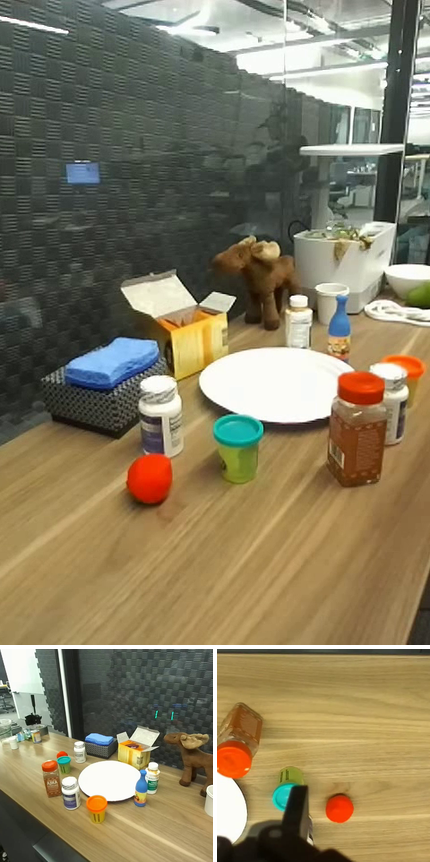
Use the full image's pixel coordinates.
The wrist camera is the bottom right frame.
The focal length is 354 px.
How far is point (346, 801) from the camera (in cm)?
55.8
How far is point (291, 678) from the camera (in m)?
0.467
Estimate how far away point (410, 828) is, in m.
0.638
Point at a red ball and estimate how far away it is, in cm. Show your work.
Position in the image: (339, 808)
Edge pixels: (339, 793), (339, 822)
Apparent size = 822 - 793 = 29 px
Physical size ≈ 4.7 cm
Distance from the camera = focal length · physical size / apparent size = 354 · 4.7 / 29 = 57.4 cm
